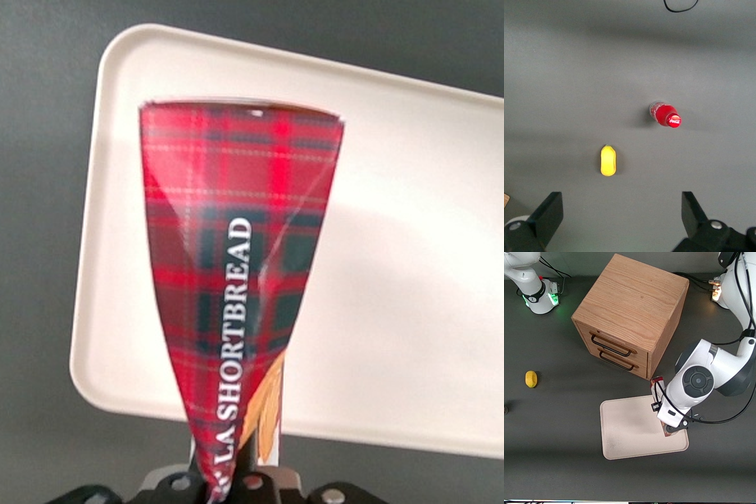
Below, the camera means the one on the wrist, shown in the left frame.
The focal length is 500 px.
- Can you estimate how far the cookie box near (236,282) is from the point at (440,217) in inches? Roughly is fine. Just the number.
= 11
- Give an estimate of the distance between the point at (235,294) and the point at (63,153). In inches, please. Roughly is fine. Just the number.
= 11
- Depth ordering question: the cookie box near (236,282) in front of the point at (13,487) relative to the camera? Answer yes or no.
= Yes.
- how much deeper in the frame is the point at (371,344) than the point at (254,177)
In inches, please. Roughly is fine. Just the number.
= 11
